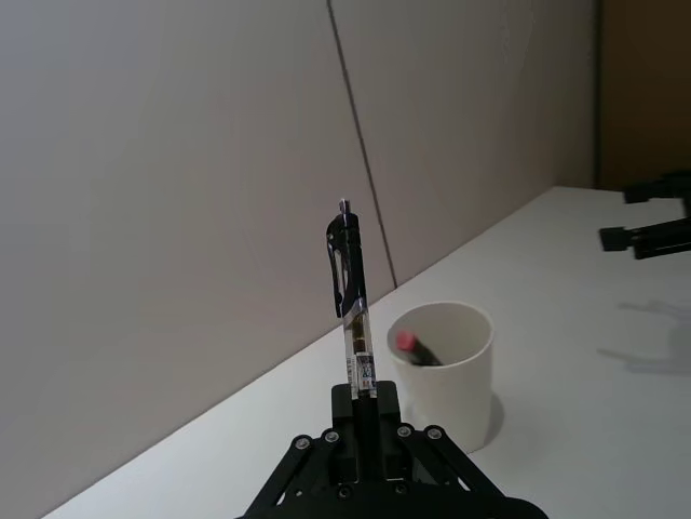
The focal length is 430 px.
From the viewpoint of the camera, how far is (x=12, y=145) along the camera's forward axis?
0.340 meters

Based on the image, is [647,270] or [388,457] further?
[647,270]

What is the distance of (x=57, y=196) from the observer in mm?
365

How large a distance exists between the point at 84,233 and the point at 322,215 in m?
0.256

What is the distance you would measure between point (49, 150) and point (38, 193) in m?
0.037

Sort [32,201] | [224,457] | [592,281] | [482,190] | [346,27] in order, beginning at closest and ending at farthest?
[32,201] < [224,457] < [346,27] < [592,281] < [482,190]

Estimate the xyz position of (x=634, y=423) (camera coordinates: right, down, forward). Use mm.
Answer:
(237, 140, 347)

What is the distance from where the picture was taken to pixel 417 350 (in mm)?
301

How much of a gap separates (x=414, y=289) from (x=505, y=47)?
403mm

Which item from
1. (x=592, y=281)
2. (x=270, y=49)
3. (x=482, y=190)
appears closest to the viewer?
(x=270, y=49)

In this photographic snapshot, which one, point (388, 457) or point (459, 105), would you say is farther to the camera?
point (459, 105)

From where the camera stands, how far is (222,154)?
1.451 ft

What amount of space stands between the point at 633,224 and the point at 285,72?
0.552 metres

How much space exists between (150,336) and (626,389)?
45.8 centimetres

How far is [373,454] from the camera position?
14.7 centimetres

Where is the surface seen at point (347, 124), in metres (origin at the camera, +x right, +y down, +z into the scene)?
(0.000, -0.158, 0.524)

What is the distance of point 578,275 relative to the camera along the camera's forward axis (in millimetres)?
554

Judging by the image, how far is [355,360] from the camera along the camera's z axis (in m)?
0.165

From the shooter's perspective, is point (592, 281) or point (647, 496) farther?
point (592, 281)

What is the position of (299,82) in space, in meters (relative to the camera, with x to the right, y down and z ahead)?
(-0.053, -0.191, 0.476)

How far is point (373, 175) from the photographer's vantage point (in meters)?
0.563

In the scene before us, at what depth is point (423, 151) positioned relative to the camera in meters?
0.606

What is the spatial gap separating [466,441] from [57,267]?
38.5 cm
